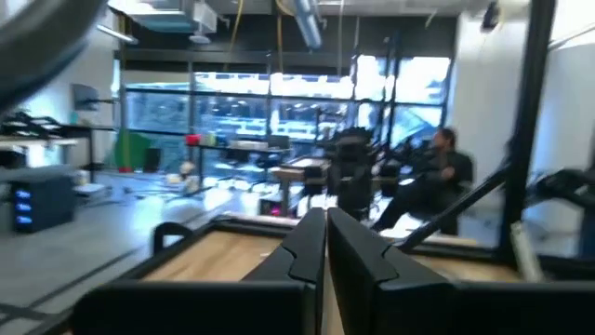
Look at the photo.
Which sits closer to the camera, the spot at pixel (377, 93) or the spot at pixel (146, 122), in this frame? Reply in plain English.

It looks like the spot at pixel (377, 93) is nearer.

Guess how far the spot at pixel (396, 28) is from the lens. Give it in feet. Reply in plain English.

Looks like 12.5 feet.

which is nearer, the spot at pixel (370, 286) or the spot at pixel (402, 39)
Reply in plain English.

the spot at pixel (370, 286)

depth check: the spot at pixel (101, 116) beyond the spot at pixel (469, 48)?

Yes.

Compute the norm of the vector from the spot at pixel (402, 39) to the spot at pixel (101, 116). Give it in feet. Reply in plain English.

Looks like 13.8 feet.

